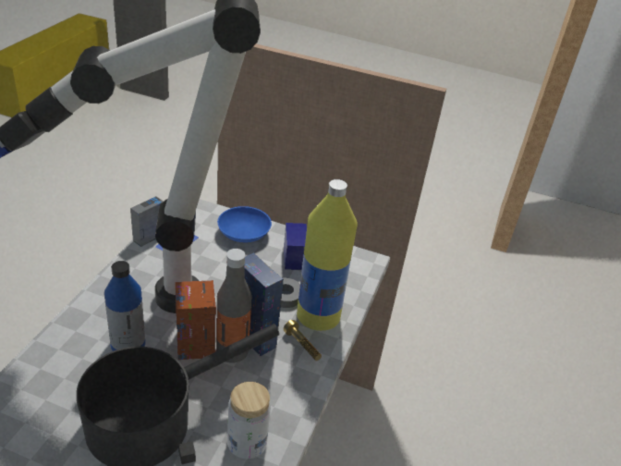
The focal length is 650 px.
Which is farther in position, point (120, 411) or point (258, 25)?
point (120, 411)

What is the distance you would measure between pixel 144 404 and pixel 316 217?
0.430 meters

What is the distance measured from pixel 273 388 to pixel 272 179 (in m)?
0.745

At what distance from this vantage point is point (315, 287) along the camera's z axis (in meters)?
1.209

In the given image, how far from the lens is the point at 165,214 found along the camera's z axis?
3.804ft

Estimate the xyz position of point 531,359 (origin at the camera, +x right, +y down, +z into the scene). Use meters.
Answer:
(0.758, 0.433, 2.271)

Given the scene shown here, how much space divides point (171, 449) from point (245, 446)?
0.385ft

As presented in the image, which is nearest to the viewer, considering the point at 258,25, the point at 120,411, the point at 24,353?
the point at 258,25

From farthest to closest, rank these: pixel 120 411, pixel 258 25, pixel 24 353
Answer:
pixel 24 353 → pixel 120 411 → pixel 258 25

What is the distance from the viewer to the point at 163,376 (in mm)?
1100

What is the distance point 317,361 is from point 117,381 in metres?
0.357

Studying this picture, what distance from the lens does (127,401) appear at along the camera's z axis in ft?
3.578

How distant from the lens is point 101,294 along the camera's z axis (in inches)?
50.77

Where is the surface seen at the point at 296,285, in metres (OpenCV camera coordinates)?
(-0.030, 0.107, 1.342)

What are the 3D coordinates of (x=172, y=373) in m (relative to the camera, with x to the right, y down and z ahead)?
(-0.230, 0.232, 1.080)

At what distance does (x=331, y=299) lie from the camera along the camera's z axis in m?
1.225

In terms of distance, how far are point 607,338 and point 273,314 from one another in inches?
66.56

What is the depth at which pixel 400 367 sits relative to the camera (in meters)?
2.179

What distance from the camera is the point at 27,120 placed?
1.034 metres

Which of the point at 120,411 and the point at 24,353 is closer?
the point at 120,411

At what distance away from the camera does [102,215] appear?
2662 millimetres

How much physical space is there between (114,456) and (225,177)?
977mm
